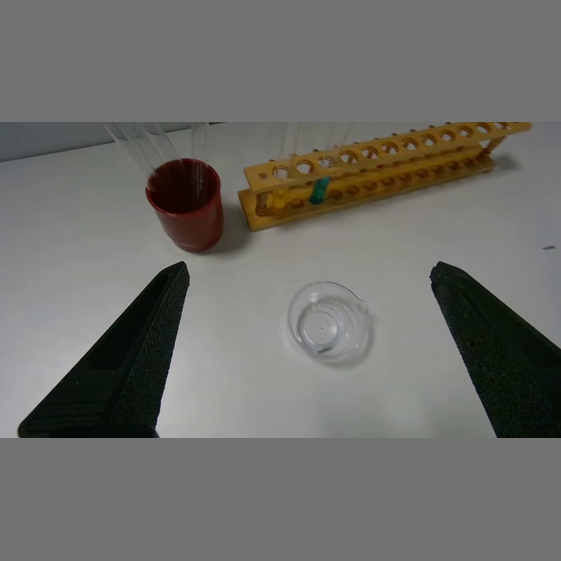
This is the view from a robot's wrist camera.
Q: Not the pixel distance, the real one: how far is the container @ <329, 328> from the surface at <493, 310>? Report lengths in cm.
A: roughly 30.3 centimetres
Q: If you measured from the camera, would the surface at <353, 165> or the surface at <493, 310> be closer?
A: the surface at <493, 310>
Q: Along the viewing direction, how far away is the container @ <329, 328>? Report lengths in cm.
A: roughly 39.0 centimetres
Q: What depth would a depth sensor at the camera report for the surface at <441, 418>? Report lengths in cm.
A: roughly 35.4 centimetres
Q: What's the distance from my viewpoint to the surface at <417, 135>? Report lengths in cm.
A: roughly 41.7 centimetres
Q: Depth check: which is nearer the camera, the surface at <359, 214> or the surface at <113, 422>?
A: the surface at <113, 422>
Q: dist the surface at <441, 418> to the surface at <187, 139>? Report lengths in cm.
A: roughly 52.7 centimetres
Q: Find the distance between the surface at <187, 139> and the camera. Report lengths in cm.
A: roughly 50.9 centimetres
